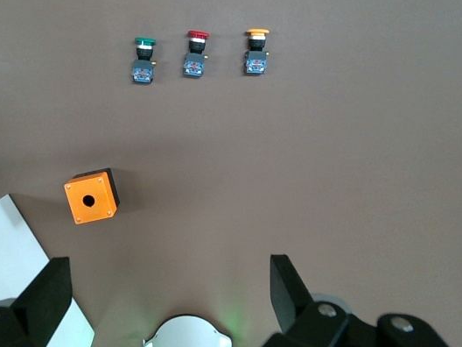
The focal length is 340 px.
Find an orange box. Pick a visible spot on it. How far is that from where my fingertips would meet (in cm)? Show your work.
Where the fingertips would meet: pixel (170, 261), depth ~ 16.4 cm
Orange box: pixel (92, 195), depth ~ 60.3 cm
Ahead = object depth - fingertip depth = 60.3 - 16.4 = 43.9 cm
Right of the fingertips ~ -16.8 cm
Down from the fingertips ~ 4.3 cm
Straight-line distance = sqrt(ahead**2 + right**2 + down**2) = sqrt(43.9**2 + (-16.8)**2 + 4.3**2) = 47.2 cm
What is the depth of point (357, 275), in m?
0.700
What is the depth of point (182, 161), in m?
0.657
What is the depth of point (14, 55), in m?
0.622
